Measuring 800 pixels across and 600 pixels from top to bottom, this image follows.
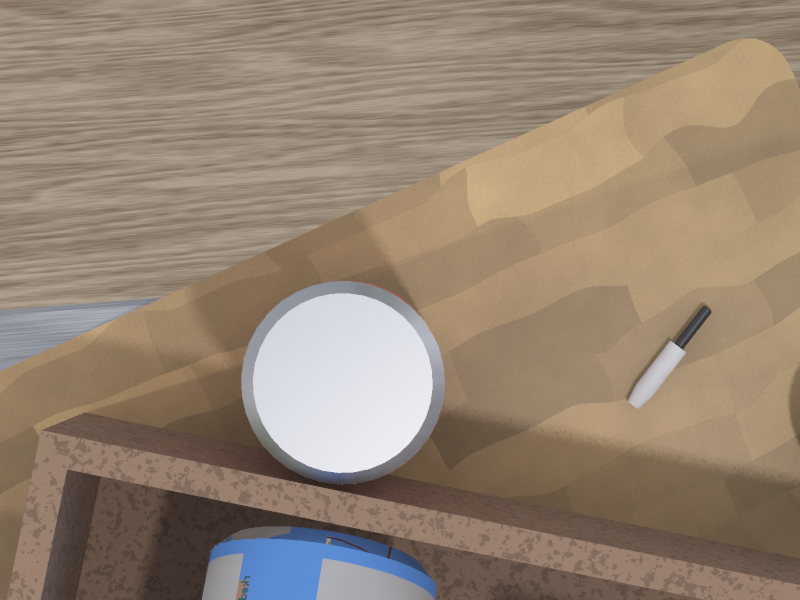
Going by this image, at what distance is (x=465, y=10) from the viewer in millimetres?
1660

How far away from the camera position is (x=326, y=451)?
86.4cm

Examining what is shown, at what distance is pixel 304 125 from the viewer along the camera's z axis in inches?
65.37

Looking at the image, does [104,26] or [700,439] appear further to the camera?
[104,26]

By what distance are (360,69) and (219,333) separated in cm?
69.3

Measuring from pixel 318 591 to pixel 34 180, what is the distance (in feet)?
2.756

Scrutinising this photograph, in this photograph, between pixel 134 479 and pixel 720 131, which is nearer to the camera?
pixel 134 479

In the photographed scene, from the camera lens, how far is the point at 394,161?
166.1 cm

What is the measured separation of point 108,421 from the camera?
96.5cm

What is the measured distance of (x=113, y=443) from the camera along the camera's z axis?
872 mm

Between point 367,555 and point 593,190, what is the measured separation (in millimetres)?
188

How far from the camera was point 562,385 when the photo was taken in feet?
3.236

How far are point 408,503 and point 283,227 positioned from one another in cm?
79.9

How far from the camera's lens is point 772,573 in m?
0.891

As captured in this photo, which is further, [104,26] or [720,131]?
[104,26]

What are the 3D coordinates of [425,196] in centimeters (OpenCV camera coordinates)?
(0.9, -3.8, 98.6)

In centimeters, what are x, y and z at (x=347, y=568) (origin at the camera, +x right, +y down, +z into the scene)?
(-1.7, 8.7, 86.6)

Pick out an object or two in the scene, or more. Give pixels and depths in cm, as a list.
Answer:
- can (343, 382): 86.4 cm
